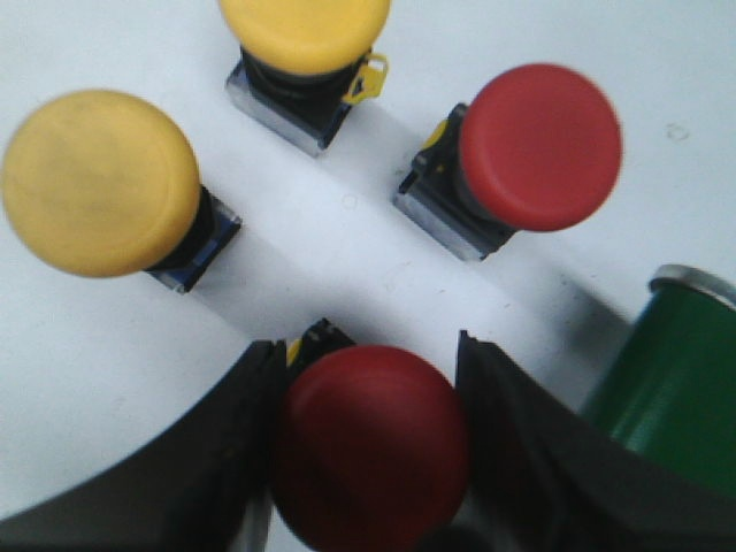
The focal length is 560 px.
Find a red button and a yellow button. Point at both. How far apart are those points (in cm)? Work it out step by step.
Red button: at (541, 132), depth ~ 12.8 cm
Yellow button: at (100, 175), depth ~ 11.4 cm
Gap across the image ~ 9.3 cm
Depth gap = 12.8 - 11.4 = 1.4 cm
Straight-line distance = sqrt(gap across the image**2 + depth gap**2) = sqrt(9.3**2 + 1.4**2) = 9.4 cm
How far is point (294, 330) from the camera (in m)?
0.19
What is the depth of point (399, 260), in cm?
19.9
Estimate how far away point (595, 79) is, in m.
0.22
